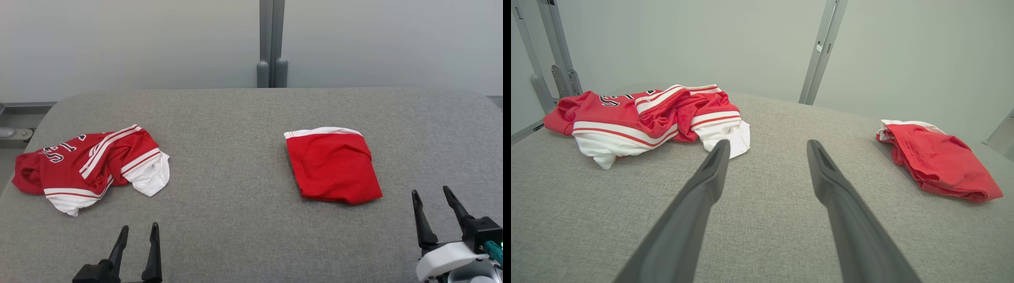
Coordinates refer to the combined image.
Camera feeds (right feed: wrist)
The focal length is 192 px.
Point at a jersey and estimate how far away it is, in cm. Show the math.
Location: (629, 114)
Opposite edges: (559, 132), (742, 119)
Size in pixels = √((742 - 559)² + (132 - 119)²) = 183 px
True size ≈ 26.1 cm
Distance from the camera = focal length · true size / size in pixels = 192 · 26.1 / 183 = 27.4 cm
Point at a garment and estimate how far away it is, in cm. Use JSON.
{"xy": [939, 161], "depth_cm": 29.7}
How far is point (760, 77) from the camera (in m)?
0.794
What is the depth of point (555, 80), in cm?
72.9
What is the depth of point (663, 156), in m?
0.255
